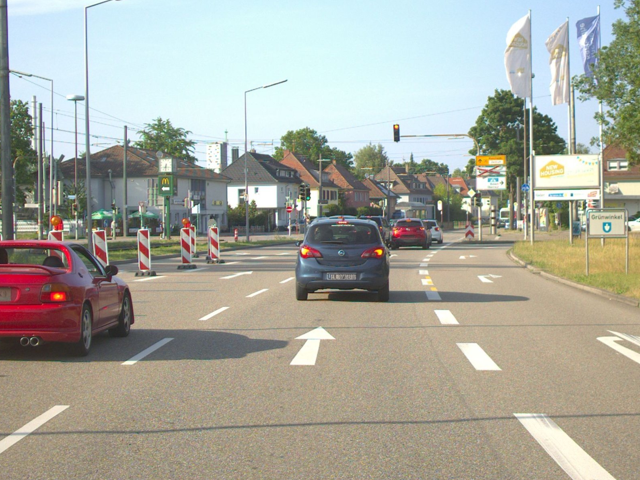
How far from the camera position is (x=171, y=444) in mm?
9175

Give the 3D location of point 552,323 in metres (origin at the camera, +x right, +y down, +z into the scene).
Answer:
(3.36, 1.20, 19.91)

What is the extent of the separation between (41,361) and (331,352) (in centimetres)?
325

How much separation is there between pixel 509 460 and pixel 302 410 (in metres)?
2.49

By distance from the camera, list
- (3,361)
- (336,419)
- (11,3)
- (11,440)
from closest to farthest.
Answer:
(11,440)
(336,419)
(3,361)
(11,3)

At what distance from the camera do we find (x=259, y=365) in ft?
45.9

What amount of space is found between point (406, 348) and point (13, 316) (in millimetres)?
4789

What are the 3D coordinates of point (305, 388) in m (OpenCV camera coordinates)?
(-0.13, 1.31, 12.21)

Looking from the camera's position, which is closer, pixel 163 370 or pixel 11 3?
pixel 163 370

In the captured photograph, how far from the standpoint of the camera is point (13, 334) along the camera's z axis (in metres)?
13.4

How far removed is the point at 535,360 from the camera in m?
14.8

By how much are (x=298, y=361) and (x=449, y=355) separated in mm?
1887

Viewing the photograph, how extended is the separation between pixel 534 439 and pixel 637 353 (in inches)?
261

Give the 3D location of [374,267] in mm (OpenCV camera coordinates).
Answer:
(948, 478, 23925)

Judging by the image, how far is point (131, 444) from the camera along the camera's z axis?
30.2ft

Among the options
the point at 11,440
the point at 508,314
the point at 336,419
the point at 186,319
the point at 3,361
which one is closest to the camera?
the point at 11,440

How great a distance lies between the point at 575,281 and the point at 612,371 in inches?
784

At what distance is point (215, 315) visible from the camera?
2085cm

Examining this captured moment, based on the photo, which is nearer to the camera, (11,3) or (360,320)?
(360,320)

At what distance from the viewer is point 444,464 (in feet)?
28.3

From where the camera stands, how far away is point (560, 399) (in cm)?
1154

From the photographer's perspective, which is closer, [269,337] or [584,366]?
[584,366]

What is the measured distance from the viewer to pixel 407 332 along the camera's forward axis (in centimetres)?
1828
